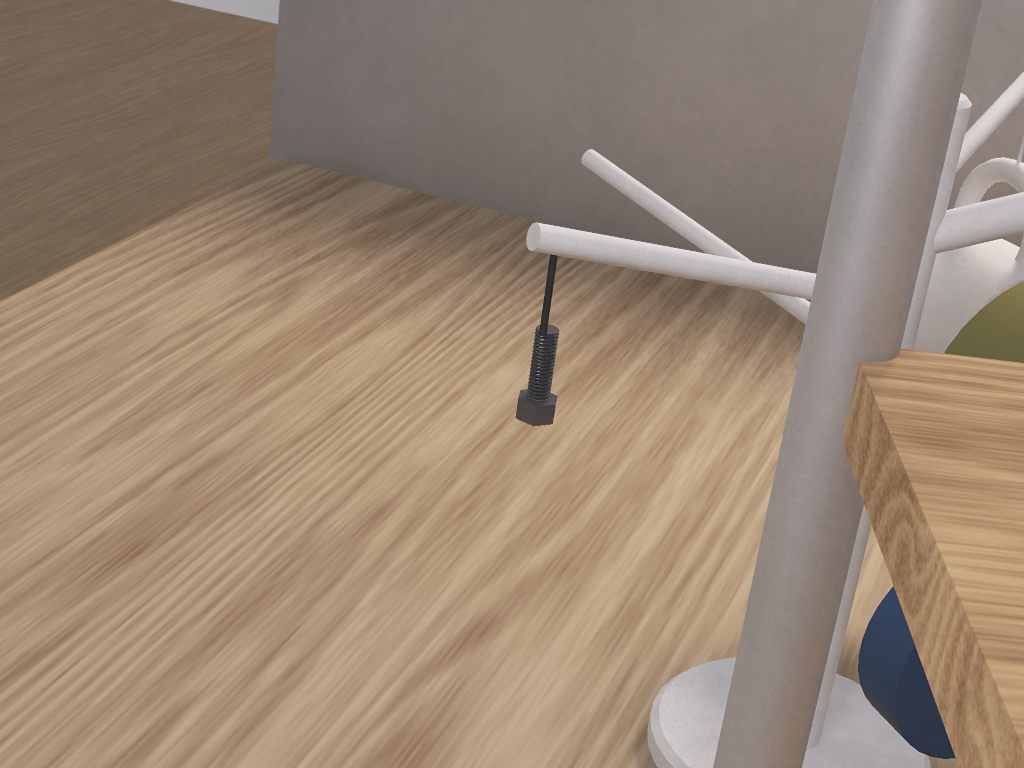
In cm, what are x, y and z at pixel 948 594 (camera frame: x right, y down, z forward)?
(6.7, 3.2, 26.6)

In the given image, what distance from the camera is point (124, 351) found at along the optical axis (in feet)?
3.173

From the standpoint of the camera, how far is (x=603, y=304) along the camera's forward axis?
3.678ft

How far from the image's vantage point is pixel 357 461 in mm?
882

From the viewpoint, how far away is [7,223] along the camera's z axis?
11.386ft

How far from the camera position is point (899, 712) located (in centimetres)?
49.5

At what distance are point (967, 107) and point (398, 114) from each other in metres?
0.733

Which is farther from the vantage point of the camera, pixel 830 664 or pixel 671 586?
pixel 671 586

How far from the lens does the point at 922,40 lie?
31.4 centimetres

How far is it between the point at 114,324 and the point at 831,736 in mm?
501

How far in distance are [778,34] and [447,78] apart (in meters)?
0.241

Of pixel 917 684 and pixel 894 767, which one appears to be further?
pixel 894 767

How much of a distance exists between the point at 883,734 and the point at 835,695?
0.094 feet

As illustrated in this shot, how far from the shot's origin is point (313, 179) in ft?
4.187

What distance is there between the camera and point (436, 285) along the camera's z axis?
3.659 feet

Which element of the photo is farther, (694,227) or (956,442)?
(694,227)

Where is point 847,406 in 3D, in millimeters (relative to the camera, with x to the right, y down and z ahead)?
(66, 4, 344)

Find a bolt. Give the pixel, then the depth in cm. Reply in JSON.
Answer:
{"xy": [538, 394], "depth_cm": 57.0}
